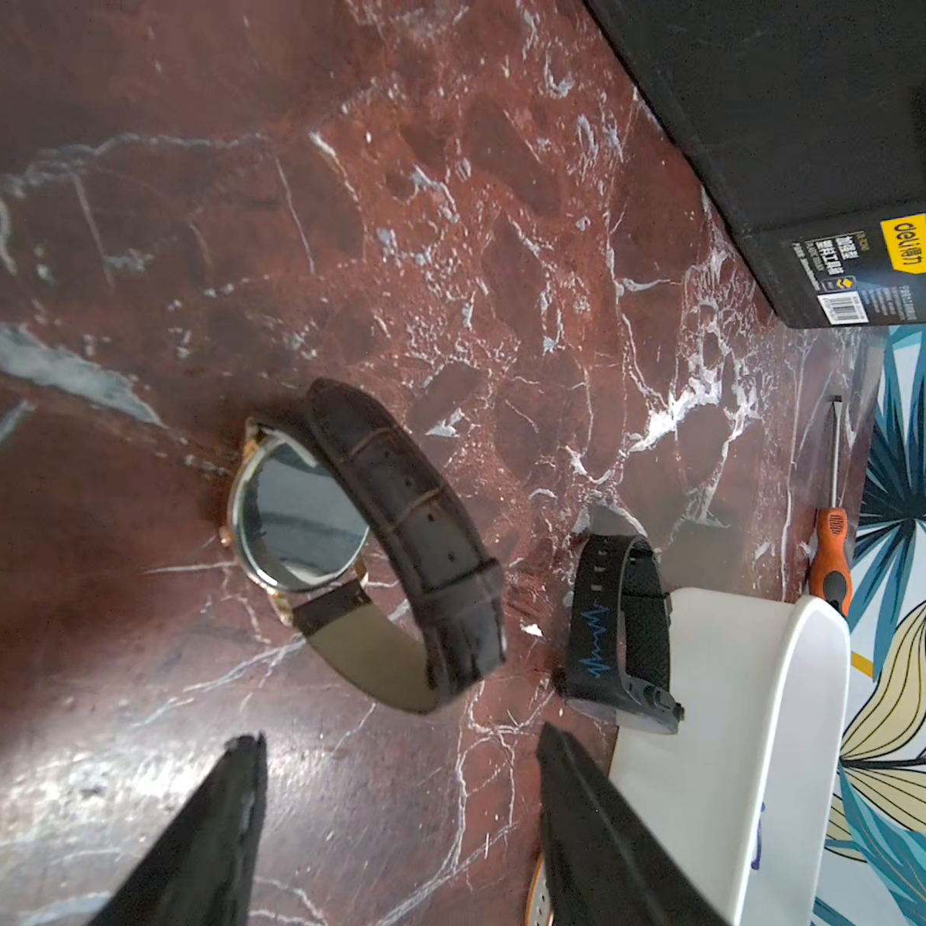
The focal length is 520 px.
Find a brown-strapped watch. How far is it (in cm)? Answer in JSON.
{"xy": [308, 518], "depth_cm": 12.8}
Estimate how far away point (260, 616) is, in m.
0.132
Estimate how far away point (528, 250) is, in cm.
18.7
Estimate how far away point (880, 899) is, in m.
0.587
